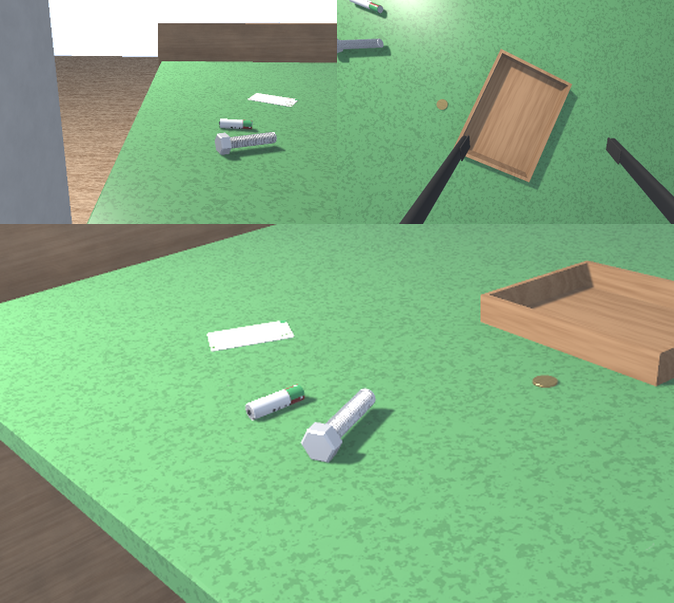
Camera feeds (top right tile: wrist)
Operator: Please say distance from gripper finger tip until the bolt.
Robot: Approximately 378 millimetres.
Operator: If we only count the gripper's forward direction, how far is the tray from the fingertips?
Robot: Roughly 207 millimetres ahead of the tips.
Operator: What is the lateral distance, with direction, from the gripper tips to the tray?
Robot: I'd say 29 millimetres to the left.
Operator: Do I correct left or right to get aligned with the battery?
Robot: For the battery, it's left.
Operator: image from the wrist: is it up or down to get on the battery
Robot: That's a move up.
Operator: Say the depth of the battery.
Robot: Roughly 301 millimetres from the viewpoint.
